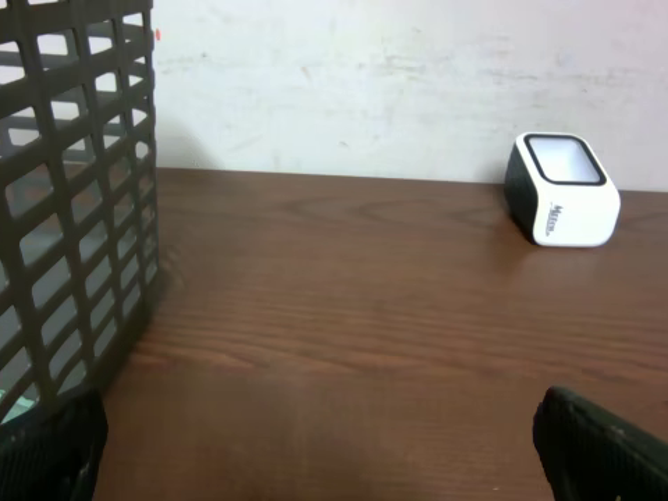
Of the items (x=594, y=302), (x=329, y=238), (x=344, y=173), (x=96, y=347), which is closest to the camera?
(x=96, y=347)

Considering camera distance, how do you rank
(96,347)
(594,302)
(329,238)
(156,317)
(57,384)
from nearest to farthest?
(57,384) → (96,347) → (156,317) → (594,302) → (329,238)

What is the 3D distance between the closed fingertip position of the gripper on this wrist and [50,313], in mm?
159

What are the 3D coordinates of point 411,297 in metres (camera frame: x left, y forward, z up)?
(-0.068, 0.402, -0.041)

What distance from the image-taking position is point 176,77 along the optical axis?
0.557 m

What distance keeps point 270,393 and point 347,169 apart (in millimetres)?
382

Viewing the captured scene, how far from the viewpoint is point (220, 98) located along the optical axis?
57.0 cm

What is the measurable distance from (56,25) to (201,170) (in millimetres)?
446

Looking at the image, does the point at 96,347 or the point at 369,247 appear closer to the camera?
the point at 96,347

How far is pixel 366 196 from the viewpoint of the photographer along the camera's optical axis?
0.571 meters

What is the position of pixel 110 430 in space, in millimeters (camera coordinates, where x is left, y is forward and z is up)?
(137, 269, -110)

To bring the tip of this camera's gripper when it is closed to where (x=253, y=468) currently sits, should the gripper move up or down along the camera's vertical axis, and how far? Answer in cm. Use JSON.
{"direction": "down", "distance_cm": 9.1}

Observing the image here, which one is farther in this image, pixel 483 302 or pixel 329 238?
pixel 329 238

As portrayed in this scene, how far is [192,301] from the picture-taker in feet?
1.239

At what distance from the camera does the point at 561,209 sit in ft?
1.533

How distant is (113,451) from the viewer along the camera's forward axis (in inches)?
10.15

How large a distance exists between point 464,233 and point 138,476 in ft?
1.275

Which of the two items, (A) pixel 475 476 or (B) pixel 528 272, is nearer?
(A) pixel 475 476

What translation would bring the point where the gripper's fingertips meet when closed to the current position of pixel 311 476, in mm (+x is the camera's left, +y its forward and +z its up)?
(9, 159, -94)

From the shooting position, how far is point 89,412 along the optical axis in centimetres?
9.2

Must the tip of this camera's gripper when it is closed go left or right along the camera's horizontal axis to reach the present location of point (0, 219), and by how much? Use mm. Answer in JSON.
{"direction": "left", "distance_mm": 116}

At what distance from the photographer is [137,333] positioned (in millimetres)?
332

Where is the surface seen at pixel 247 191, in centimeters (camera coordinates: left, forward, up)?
(11.0, 56.5, 7.4)

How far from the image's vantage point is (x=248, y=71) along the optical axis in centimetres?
55.2

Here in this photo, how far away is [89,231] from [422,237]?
344mm

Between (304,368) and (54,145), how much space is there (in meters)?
0.212

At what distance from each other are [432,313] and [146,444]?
0.236m
